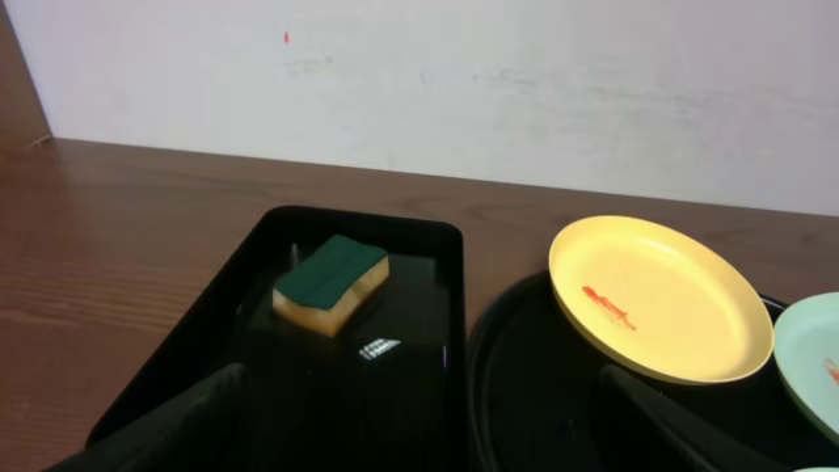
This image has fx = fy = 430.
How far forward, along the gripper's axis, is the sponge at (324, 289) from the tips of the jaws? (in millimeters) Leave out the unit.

217

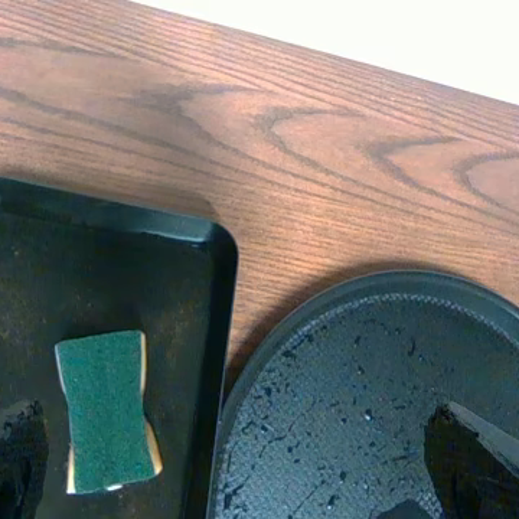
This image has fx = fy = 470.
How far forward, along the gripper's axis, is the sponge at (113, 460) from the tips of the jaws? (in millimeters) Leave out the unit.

126

